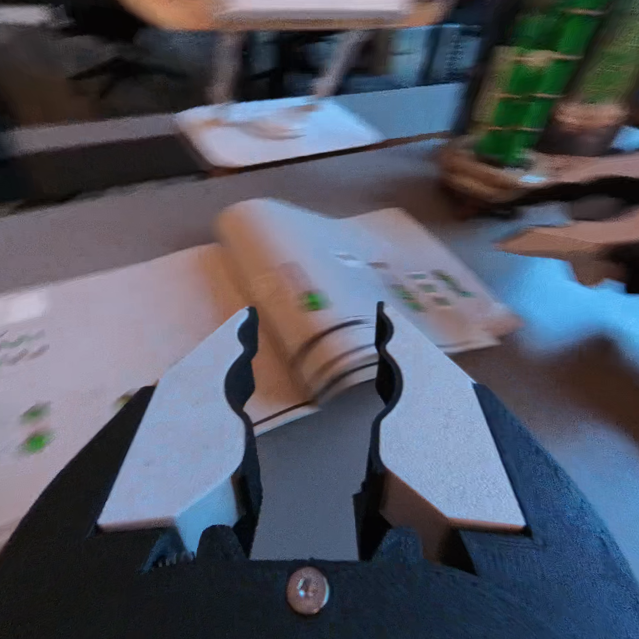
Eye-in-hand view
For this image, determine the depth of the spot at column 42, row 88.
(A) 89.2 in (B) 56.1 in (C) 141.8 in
(A) 89.2 in
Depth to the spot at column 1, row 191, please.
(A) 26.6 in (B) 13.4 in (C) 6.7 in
(B) 13.4 in
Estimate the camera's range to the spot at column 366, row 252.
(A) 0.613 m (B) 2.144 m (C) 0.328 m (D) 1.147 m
(C) 0.328 m
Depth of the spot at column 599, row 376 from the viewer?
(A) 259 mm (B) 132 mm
(A) 259 mm
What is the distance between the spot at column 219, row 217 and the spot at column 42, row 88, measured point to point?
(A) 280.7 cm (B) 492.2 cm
(A) 280.7 cm
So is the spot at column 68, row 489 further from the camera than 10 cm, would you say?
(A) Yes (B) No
(B) No
